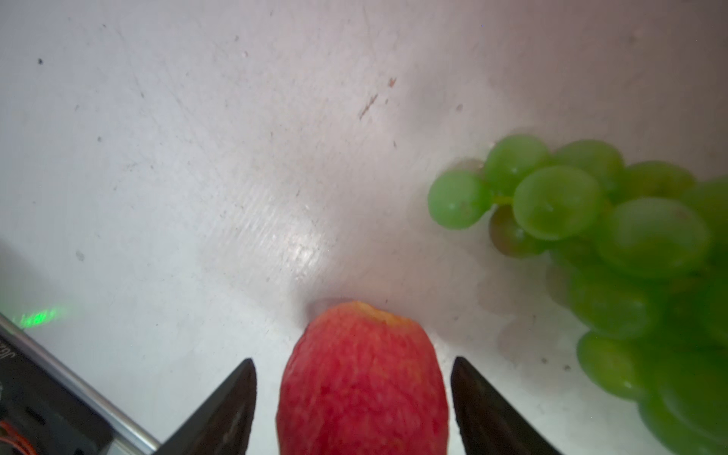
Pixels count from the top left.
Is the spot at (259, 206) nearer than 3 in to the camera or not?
No
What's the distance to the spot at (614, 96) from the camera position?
Relative to the camera, the spot at (614, 96) sits at a depth of 8.3 cm.
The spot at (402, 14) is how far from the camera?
The z-distance from the camera to the spot at (402, 14) is 9.0 cm.
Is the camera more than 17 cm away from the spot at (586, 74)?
No
